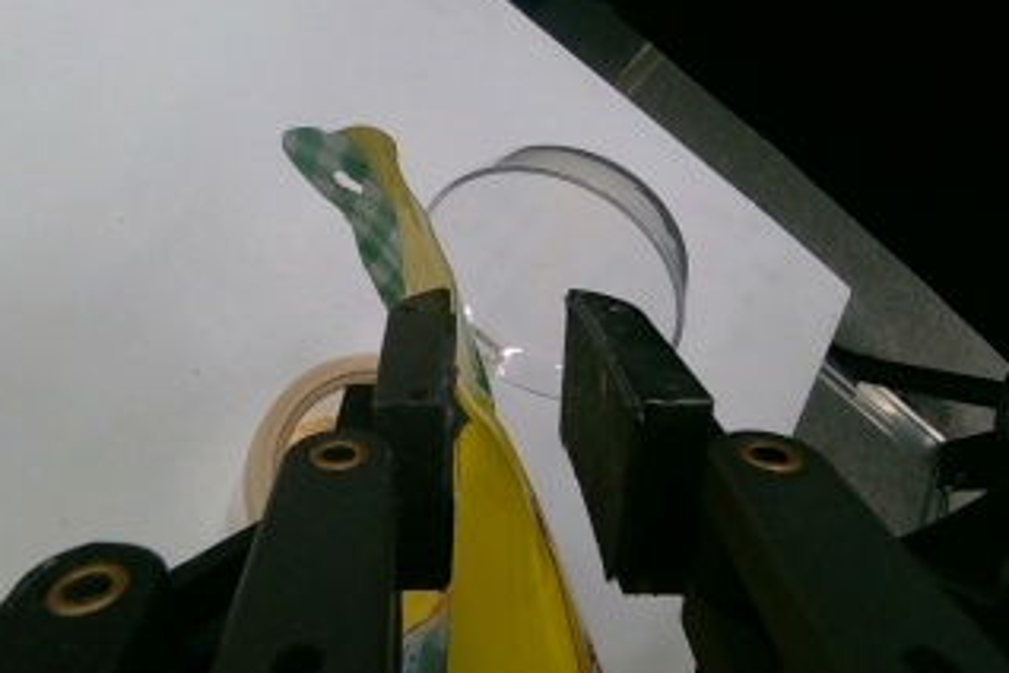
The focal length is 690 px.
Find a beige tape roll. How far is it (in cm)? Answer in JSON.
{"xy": [303, 411], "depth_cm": 21.5}
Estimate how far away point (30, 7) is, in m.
0.336
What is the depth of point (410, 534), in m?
0.081
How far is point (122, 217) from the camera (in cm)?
31.3
